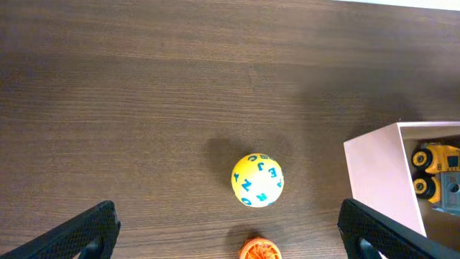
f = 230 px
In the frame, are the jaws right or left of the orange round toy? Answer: left
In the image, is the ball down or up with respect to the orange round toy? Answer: up
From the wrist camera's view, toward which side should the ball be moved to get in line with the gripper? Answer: left
